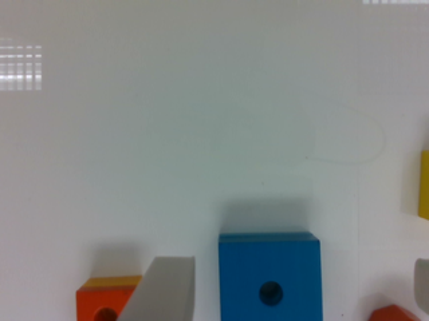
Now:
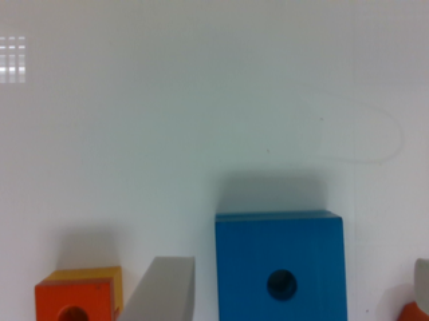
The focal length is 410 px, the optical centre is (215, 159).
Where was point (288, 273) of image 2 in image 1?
[276, 284]
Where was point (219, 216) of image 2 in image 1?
[222, 236]
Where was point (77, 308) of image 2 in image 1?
[108, 309]
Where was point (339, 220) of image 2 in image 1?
[317, 242]
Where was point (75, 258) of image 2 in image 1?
[106, 269]
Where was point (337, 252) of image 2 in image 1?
[315, 267]
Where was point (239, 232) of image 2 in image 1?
[237, 250]
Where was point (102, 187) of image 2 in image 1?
[128, 212]
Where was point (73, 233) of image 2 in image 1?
[104, 248]
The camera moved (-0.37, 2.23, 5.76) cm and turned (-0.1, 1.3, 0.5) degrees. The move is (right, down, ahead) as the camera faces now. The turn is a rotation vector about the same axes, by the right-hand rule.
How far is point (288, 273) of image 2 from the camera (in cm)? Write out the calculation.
Match in image 1: (276, 284)
Lens distortion: small
Corrected for the turn = (276, 284) rotated by (0.1, -1.3, -0.5) degrees = (268, 282)
Parallax in x = 268 − 288 = -20 px
Pixels from centre = 268 − 215 = 53 px
Depth = (focal length × move right − pixels from centre × move ahead) / parallax = (410 × (-0.37) − 53 × 5.76) / (-20) = (-151.7 − 305.28) / (-20) = -456.98 / (-20) = 22.8 cm
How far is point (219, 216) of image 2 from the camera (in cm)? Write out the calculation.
Match in image 1: (222, 236)
Lens distortion: small
Corrected for the turn = (222, 236) rotated by (0.1, -1.3, -0.5) degrees = (213, 235)
Parallax in y = 235 − 216 = 19 px
Pixels from centre = 235 − 159 = 76 px
Depth = (focal length × move down − pixels from centre × move ahead) / parallax = (410 × 2.23 − 76 × 5.76) / 19 = (914.3 − 437.76) / 19 = 476.54 / 19 = 25.1 cm
